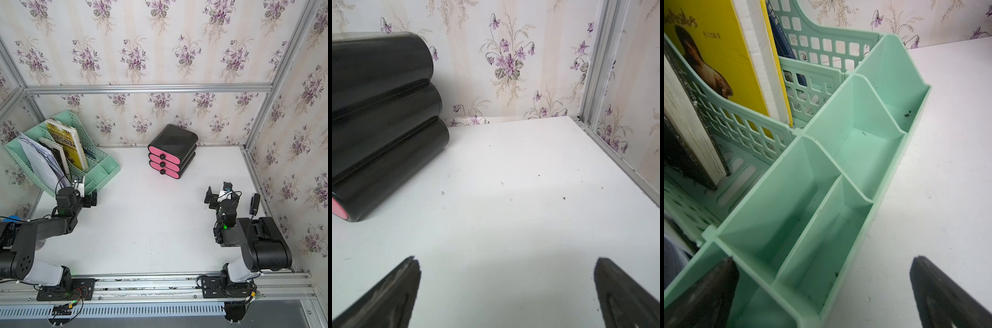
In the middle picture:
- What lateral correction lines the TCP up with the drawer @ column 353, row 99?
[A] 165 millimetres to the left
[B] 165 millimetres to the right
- [A]
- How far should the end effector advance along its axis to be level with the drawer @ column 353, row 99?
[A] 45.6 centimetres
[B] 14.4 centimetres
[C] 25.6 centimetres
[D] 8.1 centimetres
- [B]
